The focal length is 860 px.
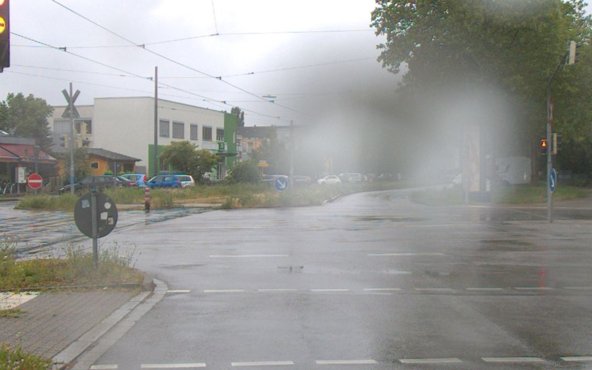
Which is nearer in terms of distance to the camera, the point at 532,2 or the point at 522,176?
the point at 532,2

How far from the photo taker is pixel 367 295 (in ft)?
35.0

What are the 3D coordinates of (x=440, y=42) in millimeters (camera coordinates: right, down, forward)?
(8264, -7774, 49337)

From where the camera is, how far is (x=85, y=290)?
10.6m

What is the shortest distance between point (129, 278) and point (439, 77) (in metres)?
40.4

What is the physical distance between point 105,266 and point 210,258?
3.75 meters

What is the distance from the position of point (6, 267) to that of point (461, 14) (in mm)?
42126

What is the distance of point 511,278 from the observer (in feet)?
41.1

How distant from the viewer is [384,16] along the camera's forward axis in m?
55.0

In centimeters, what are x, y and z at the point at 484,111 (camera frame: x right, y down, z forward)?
(1173, -440, 5386)

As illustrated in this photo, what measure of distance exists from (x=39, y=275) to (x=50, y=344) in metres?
3.72

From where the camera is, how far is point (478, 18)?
49107mm

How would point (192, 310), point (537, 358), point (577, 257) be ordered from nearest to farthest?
1. point (537, 358)
2. point (192, 310)
3. point (577, 257)

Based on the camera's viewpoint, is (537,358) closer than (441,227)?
Yes

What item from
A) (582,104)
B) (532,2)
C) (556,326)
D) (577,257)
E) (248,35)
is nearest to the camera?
(556,326)

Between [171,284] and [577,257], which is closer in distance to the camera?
[171,284]

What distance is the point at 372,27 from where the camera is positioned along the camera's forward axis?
55.3m

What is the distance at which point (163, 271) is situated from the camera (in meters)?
12.9

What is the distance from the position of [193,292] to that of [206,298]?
0.58 meters

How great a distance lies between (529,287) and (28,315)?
647 cm

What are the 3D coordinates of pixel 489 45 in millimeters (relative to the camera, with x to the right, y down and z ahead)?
(12007, -8275, 53451)

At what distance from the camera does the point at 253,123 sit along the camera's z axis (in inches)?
1422

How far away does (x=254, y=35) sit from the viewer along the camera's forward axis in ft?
117
